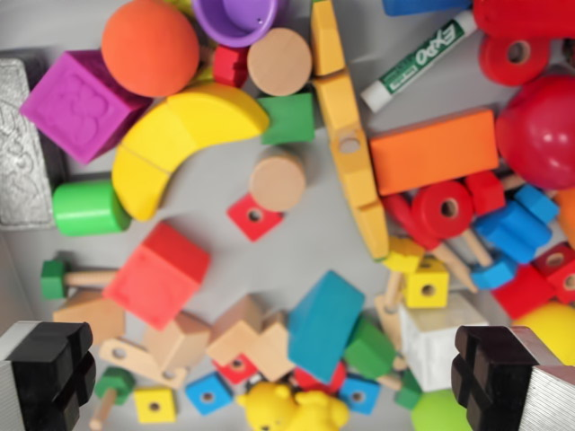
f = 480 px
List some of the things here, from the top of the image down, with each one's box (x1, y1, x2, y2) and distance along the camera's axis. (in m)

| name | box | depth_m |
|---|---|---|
| orange ball | [102, 0, 199, 97] | 0.281 |
| green marker | [361, 10, 477, 113] | 0.336 |
| purple cube | [21, 50, 153, 164] | 0.308 |
| red ball | [496, 75, 575, 189] | 0.306 |
| yellow curved block | [112, 83, 270, 221] | 0.309 |
| orange rectangular block | [370, 109, 499, 196] | 0.348 |
| red cube block | [464, 171, 506, 216] | 0.350 |
| green cylinder block | [53, 180, 131, 236] | 0.347 |
| red cube block | [227, 194, 283, 242] | 0.384 |
| red cube block | [103, 222, 210, 330] | 0.350 |
| red cube block | [492, 265, 555, 320] | 0.382 |
| teal wooden block | [288, 271, 365, 383] | 0.382 |
| white cube | [399, 293, 489, 392] | 0.362 |
| orange rectangular block | [207, 295, 263, 364] | 0.375 |
| orange rectangular block | [244, 312, 295, 382] | 0.409 |
| red cube block | [213, 355, 258, 384] | 0.429 |
| red cube block | [294, 362, 347, 394] | 0.424 |
| yellow toy bear | [236, 383, 349, 431] | 0.414 |

